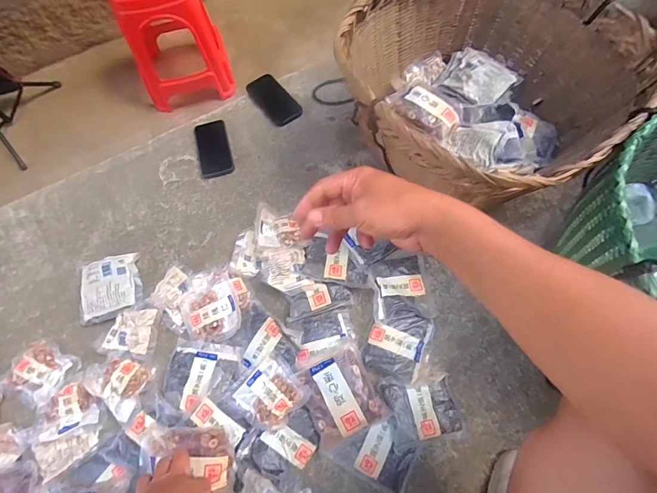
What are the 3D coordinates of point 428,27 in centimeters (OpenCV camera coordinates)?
(22.4, -49.0, 79.8)

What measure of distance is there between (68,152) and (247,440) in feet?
4.48

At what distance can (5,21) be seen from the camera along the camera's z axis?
54.03 inches

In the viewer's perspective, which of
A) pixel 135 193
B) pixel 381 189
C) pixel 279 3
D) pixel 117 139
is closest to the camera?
pixel 381 189

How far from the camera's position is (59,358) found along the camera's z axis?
703mm

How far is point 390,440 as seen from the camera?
62.8 centimetres

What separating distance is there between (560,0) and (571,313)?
2.391 feet

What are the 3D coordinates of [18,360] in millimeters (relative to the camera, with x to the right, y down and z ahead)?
(-596, 220, 685)

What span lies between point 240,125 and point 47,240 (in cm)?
50.8

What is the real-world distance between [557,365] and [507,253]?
0.319 feet

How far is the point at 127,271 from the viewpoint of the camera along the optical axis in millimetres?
744

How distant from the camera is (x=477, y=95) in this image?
2.475 ft

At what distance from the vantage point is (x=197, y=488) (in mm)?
541

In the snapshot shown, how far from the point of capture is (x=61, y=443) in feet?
2.08

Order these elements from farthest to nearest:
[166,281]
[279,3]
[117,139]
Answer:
[279,3] → [117,139] → [166,281]

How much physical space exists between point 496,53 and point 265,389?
882mm

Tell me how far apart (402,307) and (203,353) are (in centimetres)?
40.0

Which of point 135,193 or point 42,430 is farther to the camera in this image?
point 135,193

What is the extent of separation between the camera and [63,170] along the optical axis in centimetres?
137.9

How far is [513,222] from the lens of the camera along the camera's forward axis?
79.4 centimetres

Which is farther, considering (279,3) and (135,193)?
(279,3)

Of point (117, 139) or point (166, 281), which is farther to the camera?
point (117, 139)

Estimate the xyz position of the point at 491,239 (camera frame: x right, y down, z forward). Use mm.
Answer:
(139, -6, 302)
